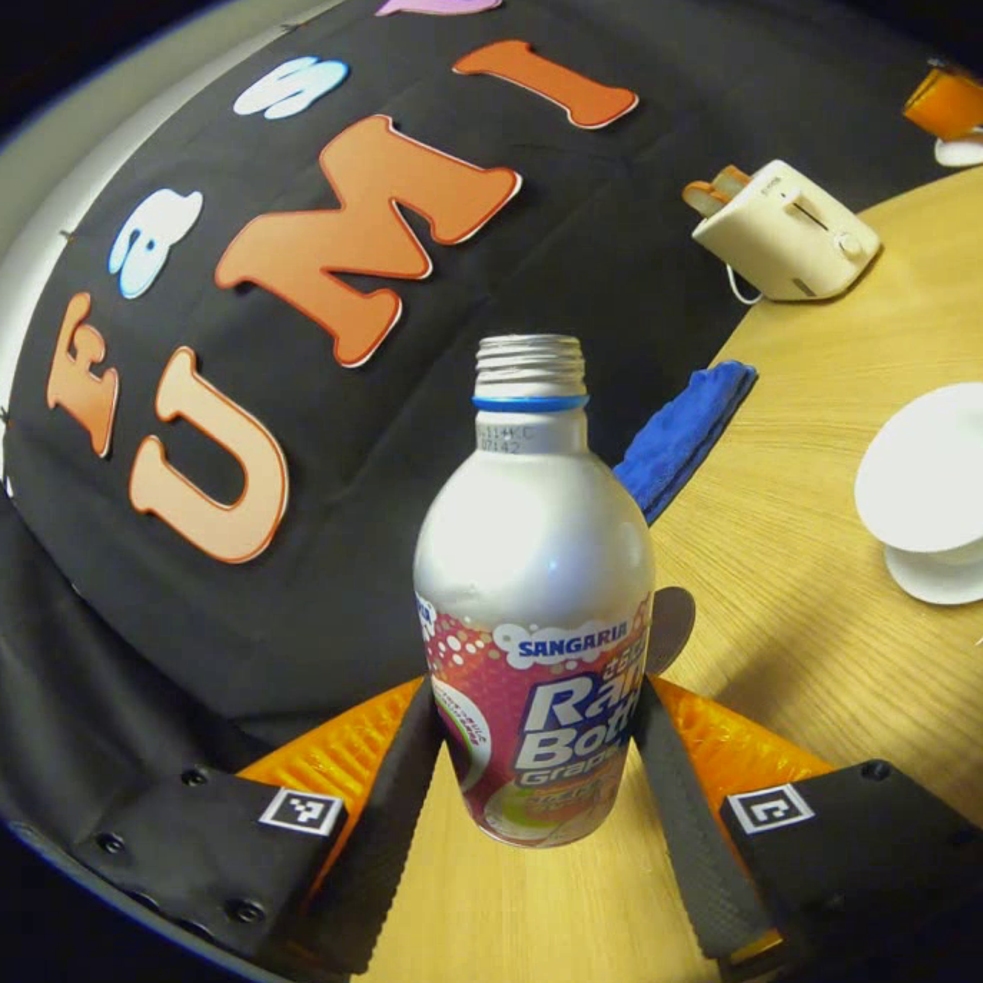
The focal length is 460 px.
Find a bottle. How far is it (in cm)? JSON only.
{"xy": [534, 540], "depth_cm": 8.9}
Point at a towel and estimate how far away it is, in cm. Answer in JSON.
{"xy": [687, 425], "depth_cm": 44.2}
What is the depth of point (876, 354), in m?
0.253
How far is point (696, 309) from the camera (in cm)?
56.3
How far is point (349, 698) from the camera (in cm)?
58.4
